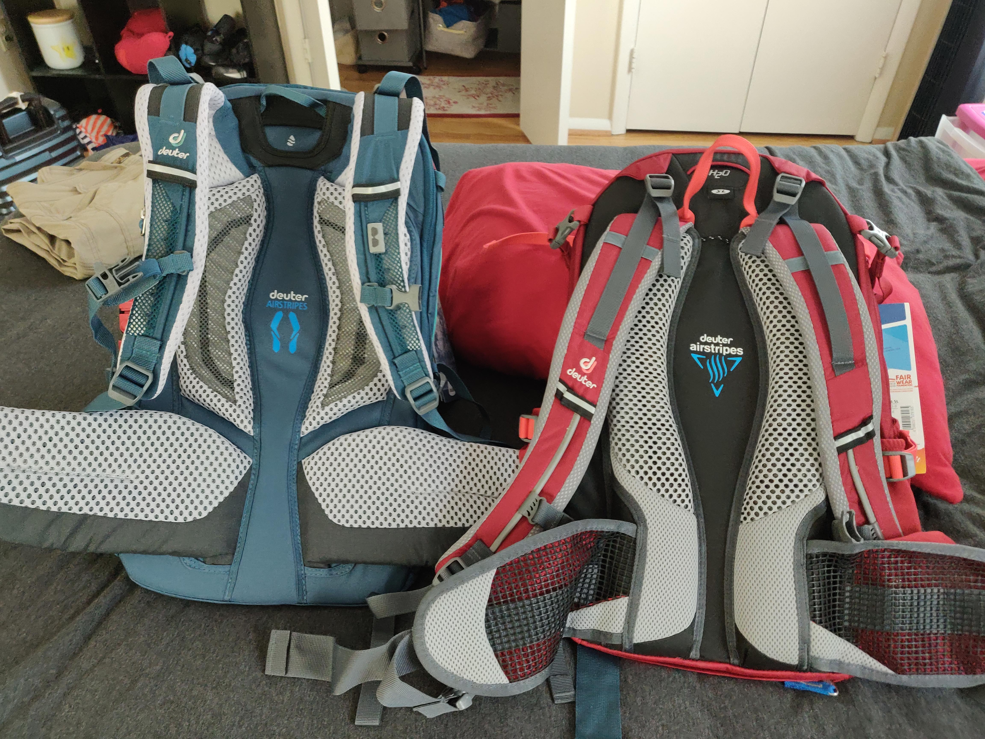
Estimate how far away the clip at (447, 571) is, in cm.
63.4
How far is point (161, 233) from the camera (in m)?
0.615
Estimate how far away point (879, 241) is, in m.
0.705
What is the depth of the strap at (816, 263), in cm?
68.0
